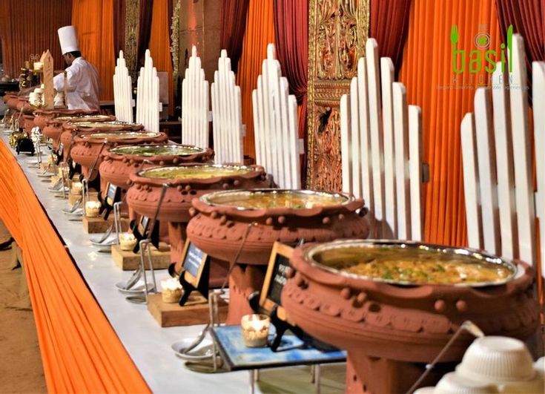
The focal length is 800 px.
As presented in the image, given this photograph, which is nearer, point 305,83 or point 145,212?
point 145,212

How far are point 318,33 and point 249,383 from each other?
3275 mm

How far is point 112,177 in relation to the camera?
2.64 metres

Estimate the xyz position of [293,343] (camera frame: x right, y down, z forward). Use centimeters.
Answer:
(4, 26, 142)

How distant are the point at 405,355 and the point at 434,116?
2.44 metres

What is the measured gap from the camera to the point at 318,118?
455 centimetres

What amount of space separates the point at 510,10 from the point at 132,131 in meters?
1.99

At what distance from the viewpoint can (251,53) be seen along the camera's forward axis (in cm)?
610

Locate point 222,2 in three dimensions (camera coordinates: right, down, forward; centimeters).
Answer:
(-40, -154, 633)

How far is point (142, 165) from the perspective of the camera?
2.59 m

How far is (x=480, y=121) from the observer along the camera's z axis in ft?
5.68

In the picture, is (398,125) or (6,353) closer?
(398,125)

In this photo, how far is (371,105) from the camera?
221cm

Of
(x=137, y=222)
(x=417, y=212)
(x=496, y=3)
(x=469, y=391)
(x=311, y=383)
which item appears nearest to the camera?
(x=469, y=391)

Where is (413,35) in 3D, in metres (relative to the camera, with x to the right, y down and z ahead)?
(0.64, -0.73, 3.61)

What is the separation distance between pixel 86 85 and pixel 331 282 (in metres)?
6.40

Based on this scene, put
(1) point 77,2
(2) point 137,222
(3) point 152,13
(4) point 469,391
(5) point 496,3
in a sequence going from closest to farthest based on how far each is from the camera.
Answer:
(4) point 469,391 → (2) point 137,222 → (5) point 496,3 → (3) point 152,13 → (1) point 77,2

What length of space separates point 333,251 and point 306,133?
11.5 feet

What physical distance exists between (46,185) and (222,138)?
1026 millimetres

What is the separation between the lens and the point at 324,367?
159 cm

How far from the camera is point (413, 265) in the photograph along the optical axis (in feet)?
4.27

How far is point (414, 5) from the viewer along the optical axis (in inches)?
141

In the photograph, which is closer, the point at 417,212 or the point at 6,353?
the point at 417,212
